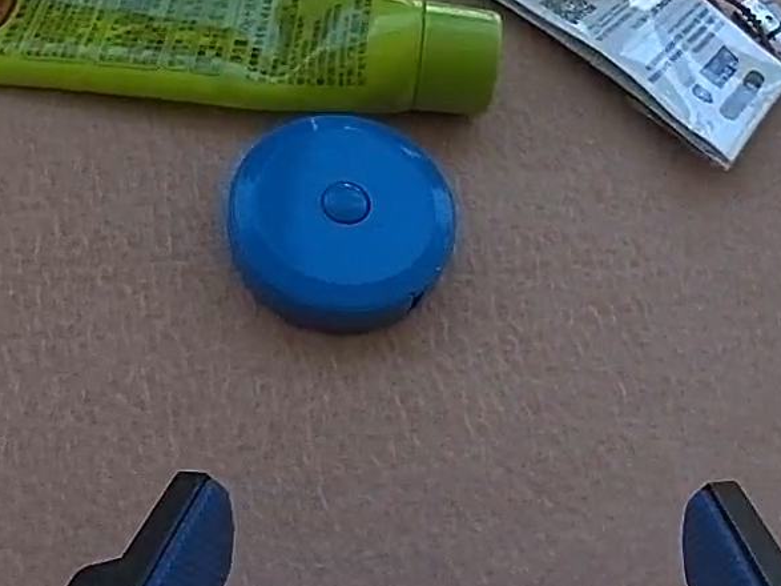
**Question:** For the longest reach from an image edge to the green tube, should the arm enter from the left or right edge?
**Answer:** right

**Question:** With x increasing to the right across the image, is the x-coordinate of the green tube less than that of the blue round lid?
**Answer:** yes

